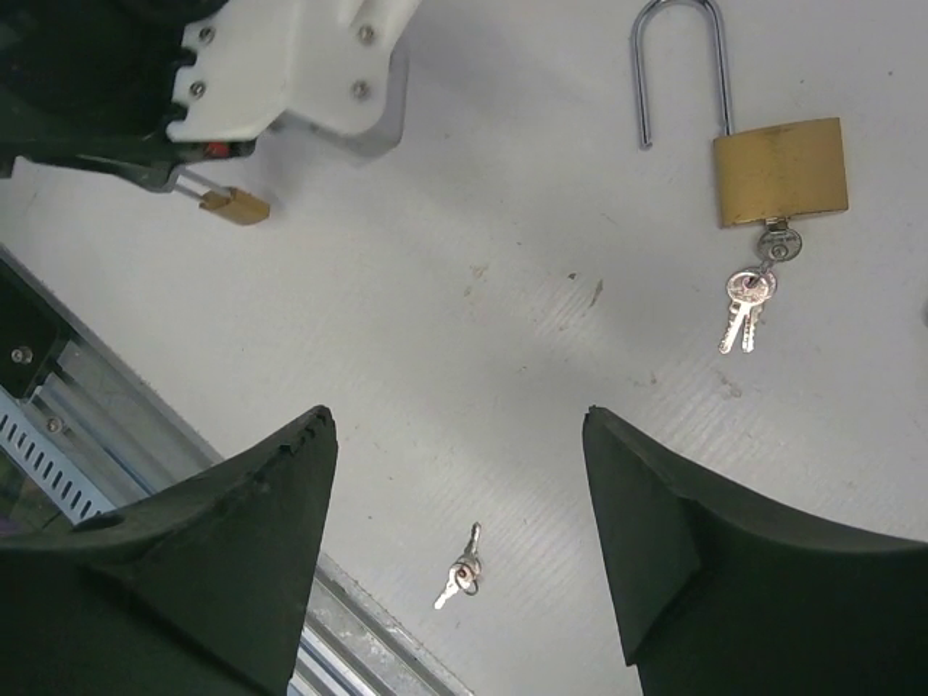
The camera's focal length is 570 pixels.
- Quick one: lateral offset from the jaws to the padlock near (777, 173)? In meters, please. Leave out the unit. Use signs: + is right.
= 0.153
- how far is the small key near (748, 289) off the gripper centerline, left or right? In meters, please. Leave out the unit. Positive means right.
= 0.147
- find the forward offset of the small key near (748, 289) from the fingertips along the approach axis
In meters, please. Leave out the unit.
= 0.129
